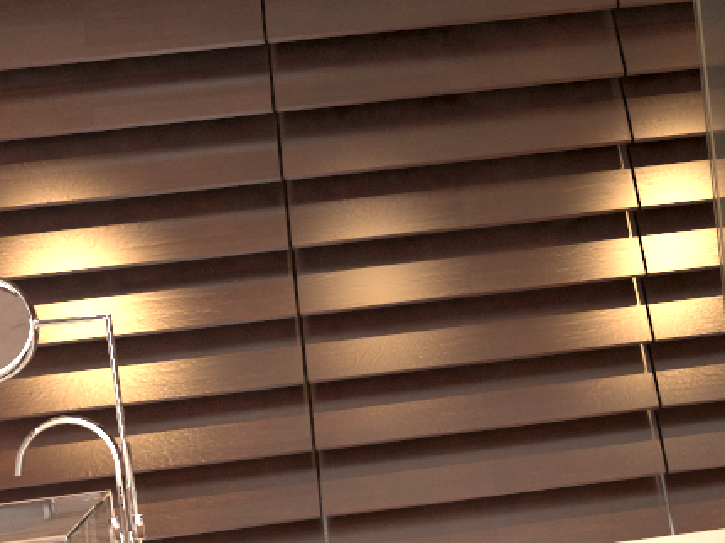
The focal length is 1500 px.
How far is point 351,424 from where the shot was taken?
4220 millimetres

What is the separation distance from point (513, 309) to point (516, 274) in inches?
4.5

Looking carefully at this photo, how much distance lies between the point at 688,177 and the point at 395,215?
840 mm

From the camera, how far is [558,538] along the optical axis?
4220 millimetres

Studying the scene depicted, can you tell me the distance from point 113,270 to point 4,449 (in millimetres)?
576

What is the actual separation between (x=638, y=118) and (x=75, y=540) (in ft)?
7.86

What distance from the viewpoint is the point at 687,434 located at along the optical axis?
13.9 ft

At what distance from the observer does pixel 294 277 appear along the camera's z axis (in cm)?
435

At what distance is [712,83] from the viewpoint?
8.07ft

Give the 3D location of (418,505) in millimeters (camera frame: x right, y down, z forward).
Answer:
(161, 658, 4216)

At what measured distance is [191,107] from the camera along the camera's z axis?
13.7 ft

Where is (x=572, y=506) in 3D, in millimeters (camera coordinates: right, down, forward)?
(603, 676, 4260)

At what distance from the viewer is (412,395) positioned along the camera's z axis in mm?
4249

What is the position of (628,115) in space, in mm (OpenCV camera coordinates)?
(771, -453, 4291)

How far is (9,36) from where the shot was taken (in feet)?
13.8

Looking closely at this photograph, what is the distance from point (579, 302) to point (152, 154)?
127cm

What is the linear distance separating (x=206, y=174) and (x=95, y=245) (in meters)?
0.36

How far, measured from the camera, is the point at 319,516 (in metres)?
4.21
